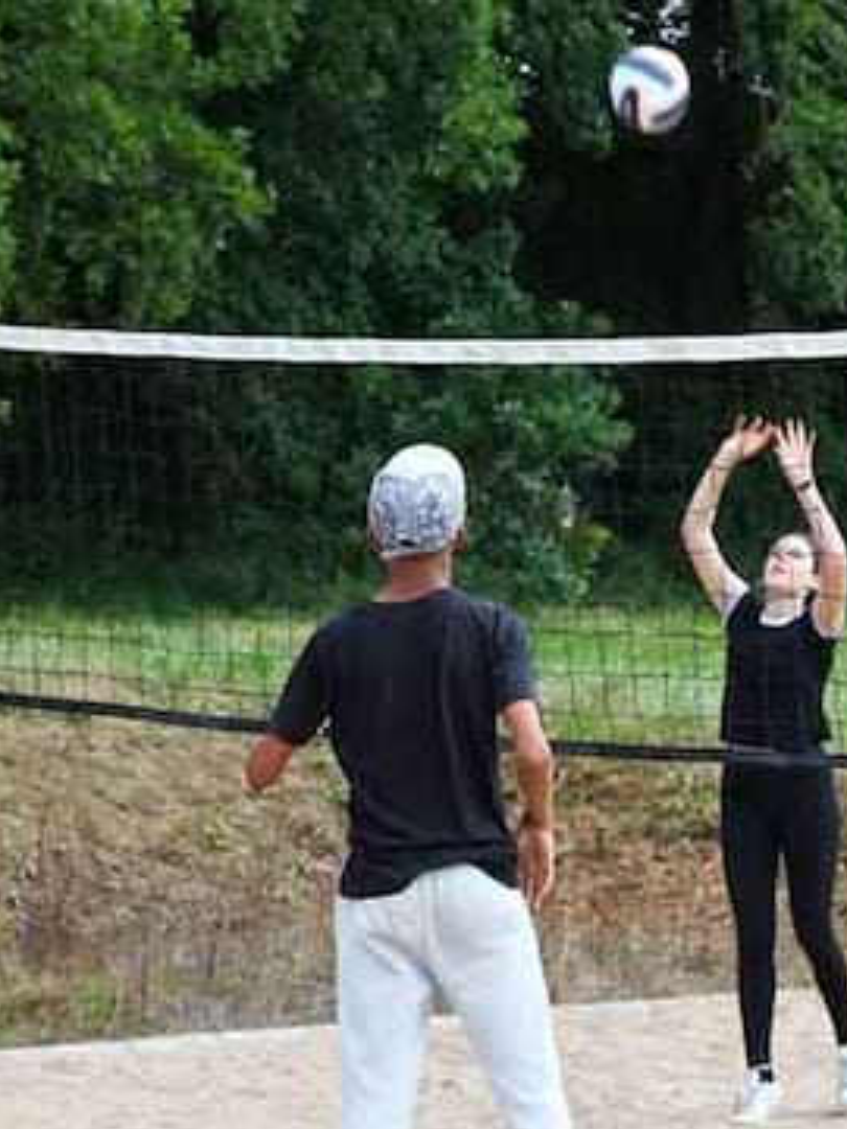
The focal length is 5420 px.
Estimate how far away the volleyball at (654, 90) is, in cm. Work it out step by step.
Edges: (649, 44), (649, 135)
True size ≈ 31.7 cm
Size in pixels = 135 - 44 = 91 px
Distance from the camera = focal length * true size / size in pixels = 5420 * 31.7 / 91 = 1888.1 cm
